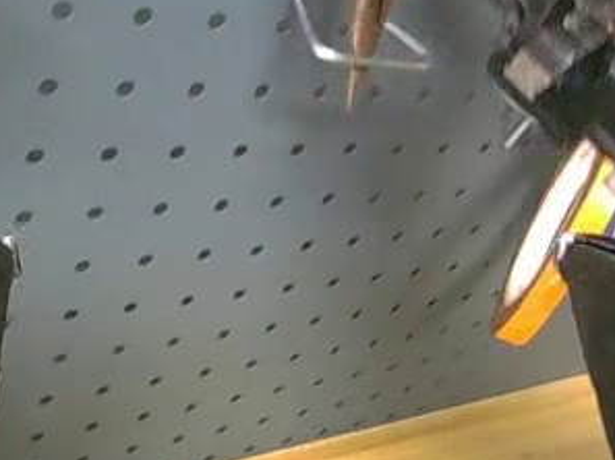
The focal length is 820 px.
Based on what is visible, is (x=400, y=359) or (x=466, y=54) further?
(x=400, y=359)

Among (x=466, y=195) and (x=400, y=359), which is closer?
(x=466, y=195)

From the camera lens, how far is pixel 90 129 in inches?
9.39

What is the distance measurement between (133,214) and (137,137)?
3.1cm

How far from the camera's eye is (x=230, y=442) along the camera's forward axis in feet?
1.319

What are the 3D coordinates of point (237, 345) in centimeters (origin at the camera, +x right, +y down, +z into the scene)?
(-3.0, 4.9, 34.9)

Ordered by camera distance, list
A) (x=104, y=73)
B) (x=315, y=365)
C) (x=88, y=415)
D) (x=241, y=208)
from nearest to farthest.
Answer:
(x=104, y=73) < (x=241, y=208) < (x=88, y=415) < (x=315, y=365)

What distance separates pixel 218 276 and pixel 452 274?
5.04 inches

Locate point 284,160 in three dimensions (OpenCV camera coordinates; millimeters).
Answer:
(-8, -24, 287)

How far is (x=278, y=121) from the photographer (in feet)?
0.898

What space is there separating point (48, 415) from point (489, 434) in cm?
26.6

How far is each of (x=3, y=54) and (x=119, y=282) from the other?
0.105 m

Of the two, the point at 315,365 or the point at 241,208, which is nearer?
the point at 241,208

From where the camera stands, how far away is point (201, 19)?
232 mm

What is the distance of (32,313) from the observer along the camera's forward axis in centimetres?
28.0

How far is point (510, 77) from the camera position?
0.555 ft

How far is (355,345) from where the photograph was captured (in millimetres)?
393

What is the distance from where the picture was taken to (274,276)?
1.080ft

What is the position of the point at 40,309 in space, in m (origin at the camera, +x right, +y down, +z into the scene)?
(-0.094, 0.028, 0.280)

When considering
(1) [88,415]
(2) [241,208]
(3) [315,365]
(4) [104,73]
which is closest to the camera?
(4) [104,73]

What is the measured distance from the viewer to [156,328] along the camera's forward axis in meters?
0.317

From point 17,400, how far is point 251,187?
0.405ft

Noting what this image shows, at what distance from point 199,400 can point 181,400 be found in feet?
0.033
